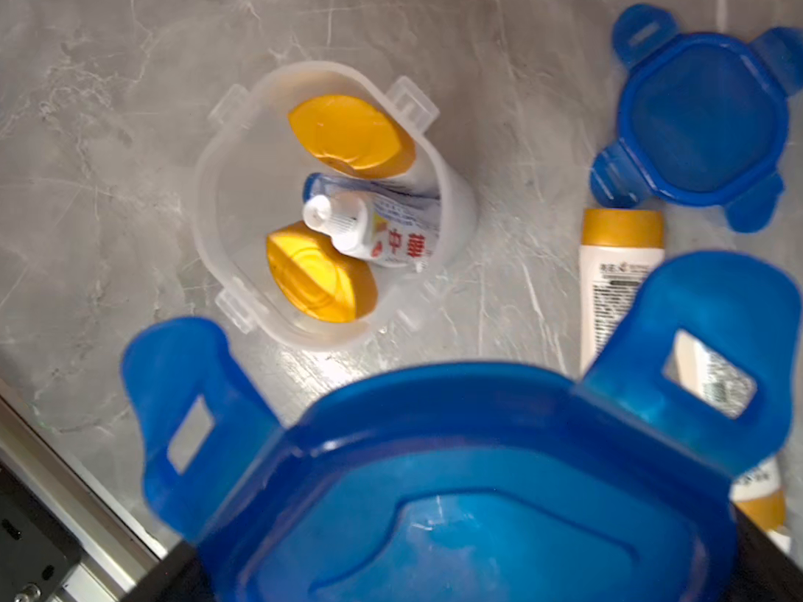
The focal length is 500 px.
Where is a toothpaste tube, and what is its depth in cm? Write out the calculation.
Location: (384, 231)
Opposite edges: (360, 260), (378, 185)
Apparent span = sqrt((378 - 360)**2 + (260 - 185)**2) = 77 px
Real span ~ 2.7 cm
Depth = focal length * real span / apparent span = 500 * 2.7 / 77 = 17.5 cm
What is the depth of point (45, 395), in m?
0.32
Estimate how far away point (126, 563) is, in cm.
31.9
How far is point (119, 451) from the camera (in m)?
0.31
